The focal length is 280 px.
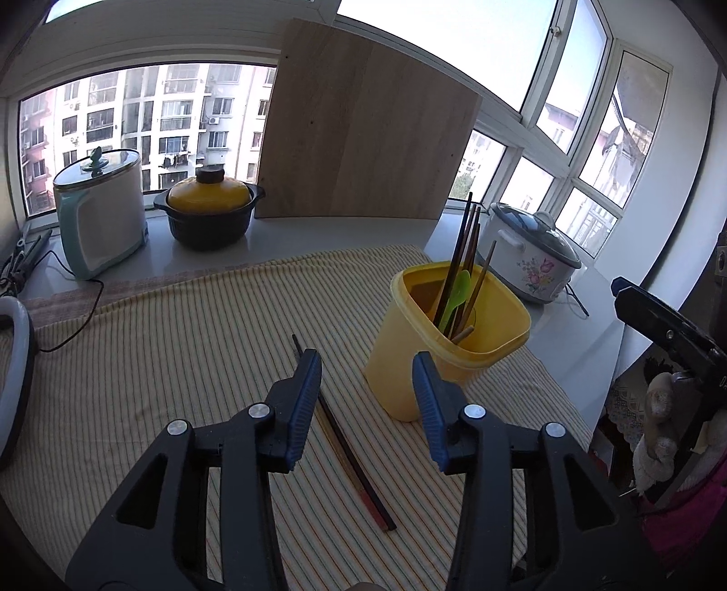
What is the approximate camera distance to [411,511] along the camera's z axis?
7.89 inches

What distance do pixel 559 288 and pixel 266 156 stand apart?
0.689 m

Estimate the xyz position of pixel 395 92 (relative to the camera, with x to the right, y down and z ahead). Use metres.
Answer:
(0.066, -0.416, 0.493)

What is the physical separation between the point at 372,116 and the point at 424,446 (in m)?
0.586

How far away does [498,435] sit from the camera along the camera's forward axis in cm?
6.4

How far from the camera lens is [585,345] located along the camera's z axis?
54.5 centimetres

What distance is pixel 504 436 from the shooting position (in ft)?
0.207

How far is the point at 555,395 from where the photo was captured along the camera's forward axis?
373 millimetres

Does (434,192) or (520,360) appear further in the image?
(434,192)

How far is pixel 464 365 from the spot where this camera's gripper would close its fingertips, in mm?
97

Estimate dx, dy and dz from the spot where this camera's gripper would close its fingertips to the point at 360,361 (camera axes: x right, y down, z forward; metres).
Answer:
(-0.005, 0.056, 0.202)

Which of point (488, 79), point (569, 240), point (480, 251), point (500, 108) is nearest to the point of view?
point (480, 251)

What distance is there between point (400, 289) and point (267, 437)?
0.176 meters

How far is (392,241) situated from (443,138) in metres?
0.316

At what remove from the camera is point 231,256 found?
0.418 metres

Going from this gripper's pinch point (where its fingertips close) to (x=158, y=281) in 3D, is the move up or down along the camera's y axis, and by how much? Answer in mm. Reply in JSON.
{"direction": "up", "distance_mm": 43}

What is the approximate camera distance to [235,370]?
0.271 meters

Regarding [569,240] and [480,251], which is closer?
[480,251]

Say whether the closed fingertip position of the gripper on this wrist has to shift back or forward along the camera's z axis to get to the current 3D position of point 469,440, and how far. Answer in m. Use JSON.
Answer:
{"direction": "back", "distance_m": 0.062}

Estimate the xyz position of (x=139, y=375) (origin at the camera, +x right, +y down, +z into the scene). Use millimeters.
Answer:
(-240, 94, 215)

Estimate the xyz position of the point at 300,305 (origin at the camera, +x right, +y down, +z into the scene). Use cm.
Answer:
(-8.7, 2.5, 37.5)

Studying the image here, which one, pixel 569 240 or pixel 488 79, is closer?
pixel 488 79

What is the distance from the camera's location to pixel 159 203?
342 mm

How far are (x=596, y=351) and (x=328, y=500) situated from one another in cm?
74.0

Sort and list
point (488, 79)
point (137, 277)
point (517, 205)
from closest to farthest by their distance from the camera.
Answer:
point (137, 277), point (488, 79), point (517, 205)

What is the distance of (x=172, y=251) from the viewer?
14.93 inches

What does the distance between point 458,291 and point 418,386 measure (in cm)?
20.9
